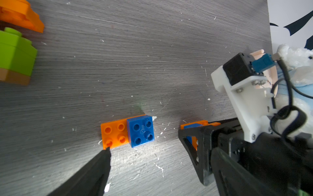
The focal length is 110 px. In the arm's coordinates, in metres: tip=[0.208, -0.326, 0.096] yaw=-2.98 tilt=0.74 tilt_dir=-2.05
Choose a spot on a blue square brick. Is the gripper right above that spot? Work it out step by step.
Blue square brick: pixel (141, 131)
Spot straight below the gripper: (140, 141)
Offset right in the image: about 0.001 m
Offset up in the image: about 0.011 m
Image right, in the arm's axes = (cos(yaw), sin(yaw)) = (cos(-2.98), sin(-2.98)) = (-0.987, -0.161)
Image up, in the arm's axes = (-sin(yaw), cos(yaw)) = (0.161, -0.987)
Move = offset right * image right + offset up * image up = 0.001 * (-0.987, -0.161) + 0.011 * (0.161, -0.987) = (0.001, -0.011) m
Target = tip + move = (0.208, -0.326) + (0.001, -0.011) = (0.209, -0.337) m
Distance to move = sqrt(0.001^2 + (-0.011)^2) = 0.011 m
Lined up (within 0.02 m)? 0.011 < 0.02, so yes
